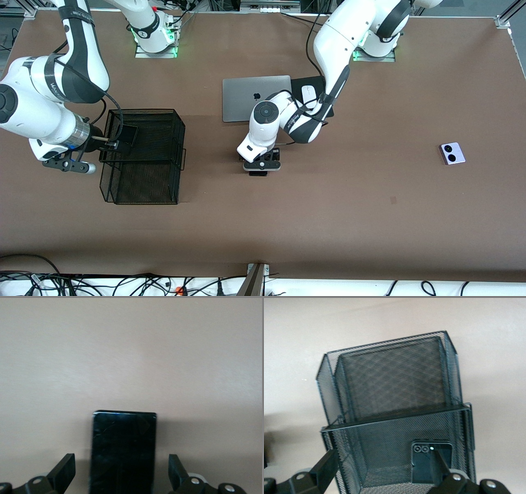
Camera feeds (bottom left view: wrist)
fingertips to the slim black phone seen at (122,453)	0.006 metres
